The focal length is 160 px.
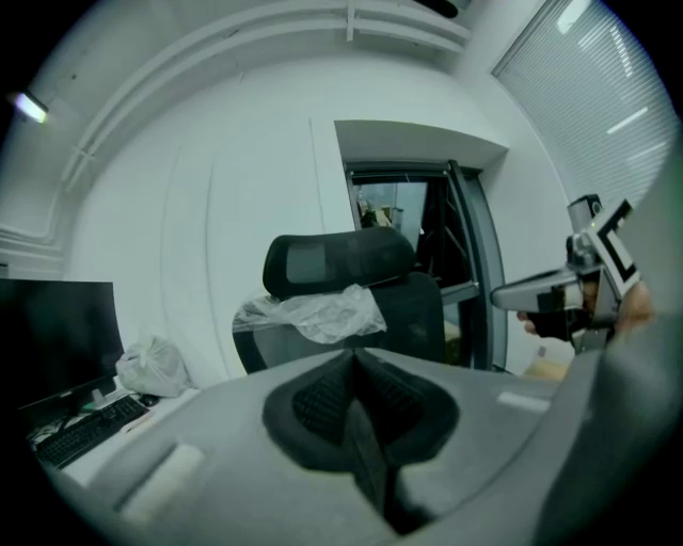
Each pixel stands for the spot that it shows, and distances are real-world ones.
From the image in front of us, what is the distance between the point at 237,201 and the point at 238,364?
0.599 m

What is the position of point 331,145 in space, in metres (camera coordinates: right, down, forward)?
(-0.056, -0.479, 0.519)

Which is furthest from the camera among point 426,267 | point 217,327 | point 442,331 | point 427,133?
point 426,267

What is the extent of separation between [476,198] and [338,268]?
126.5 centimetres

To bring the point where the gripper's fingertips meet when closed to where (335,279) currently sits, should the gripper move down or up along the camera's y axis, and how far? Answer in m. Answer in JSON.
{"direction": "up", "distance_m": 0.034}

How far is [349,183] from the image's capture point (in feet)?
2.559

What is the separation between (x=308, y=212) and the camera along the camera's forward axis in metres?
0.509

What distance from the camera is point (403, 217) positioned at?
1.649 m

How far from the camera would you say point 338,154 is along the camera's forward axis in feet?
1.693

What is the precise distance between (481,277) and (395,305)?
0.770 m

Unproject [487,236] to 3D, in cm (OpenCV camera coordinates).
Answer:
(102.3, -25.8, 93.9)

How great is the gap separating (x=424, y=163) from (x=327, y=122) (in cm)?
62.5

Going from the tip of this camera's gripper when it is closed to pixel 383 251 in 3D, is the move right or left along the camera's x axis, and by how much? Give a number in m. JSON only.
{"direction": "right", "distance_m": 0.085}

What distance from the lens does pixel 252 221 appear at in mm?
502

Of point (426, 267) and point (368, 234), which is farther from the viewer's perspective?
point (426, 267)

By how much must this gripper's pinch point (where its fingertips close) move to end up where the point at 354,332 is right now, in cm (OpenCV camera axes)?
(1.0, 7.6, 22.1)

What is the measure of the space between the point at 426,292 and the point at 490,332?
0.792m

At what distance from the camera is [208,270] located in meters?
0.487

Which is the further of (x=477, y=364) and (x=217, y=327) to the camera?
(x=477, y=364)

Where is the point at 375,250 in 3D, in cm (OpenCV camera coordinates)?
(7.2, -5.4, 39.6)

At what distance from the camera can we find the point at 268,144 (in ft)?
1.713

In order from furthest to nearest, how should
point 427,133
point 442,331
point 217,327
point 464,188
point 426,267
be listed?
point 426,267 → point 464,188 → point 427,133 → point 217,327 → point 442,331

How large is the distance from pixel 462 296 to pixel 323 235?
2.817ft

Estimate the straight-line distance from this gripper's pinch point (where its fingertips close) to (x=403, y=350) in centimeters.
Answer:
31.6

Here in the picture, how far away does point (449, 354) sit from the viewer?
1.202 m

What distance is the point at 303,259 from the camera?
35.6 centimetres

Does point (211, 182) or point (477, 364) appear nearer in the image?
point (211, 182)
